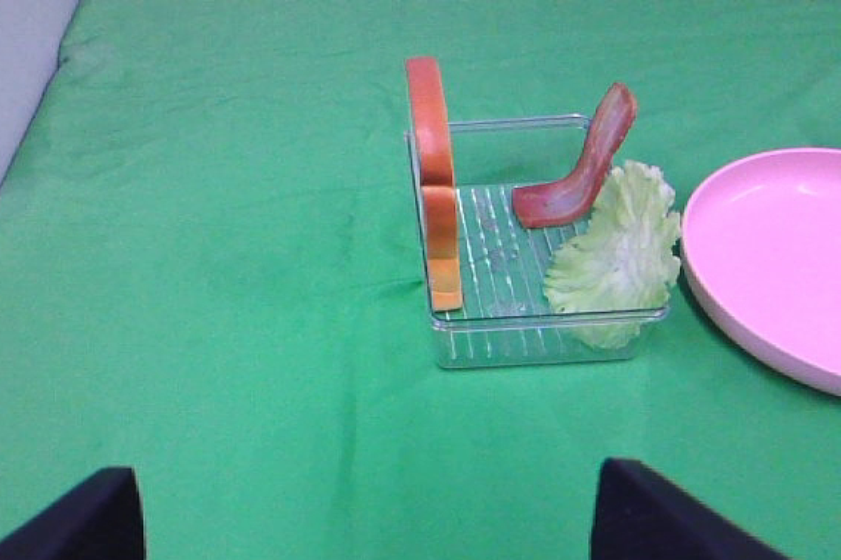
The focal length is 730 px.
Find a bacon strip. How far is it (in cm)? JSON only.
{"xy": [556, 203], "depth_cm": 53.1}
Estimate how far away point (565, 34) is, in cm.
69.5
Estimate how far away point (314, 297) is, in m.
0.48
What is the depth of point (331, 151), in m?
0.59
